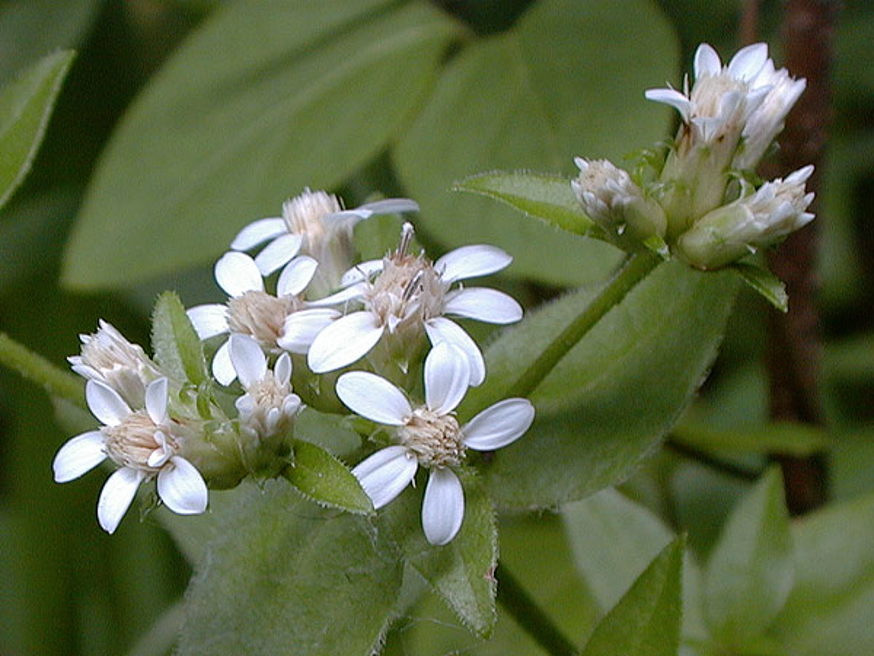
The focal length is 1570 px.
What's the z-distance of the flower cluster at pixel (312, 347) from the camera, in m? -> 0.139
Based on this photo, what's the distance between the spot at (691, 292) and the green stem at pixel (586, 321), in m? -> 0.012
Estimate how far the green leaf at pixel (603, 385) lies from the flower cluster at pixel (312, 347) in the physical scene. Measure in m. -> 0.031
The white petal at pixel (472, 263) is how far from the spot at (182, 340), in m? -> 0.028
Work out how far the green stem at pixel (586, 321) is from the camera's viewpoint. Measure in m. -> 0.146
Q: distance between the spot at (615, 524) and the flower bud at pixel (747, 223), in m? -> 0.065
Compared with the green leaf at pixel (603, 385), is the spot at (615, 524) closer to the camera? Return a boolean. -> false
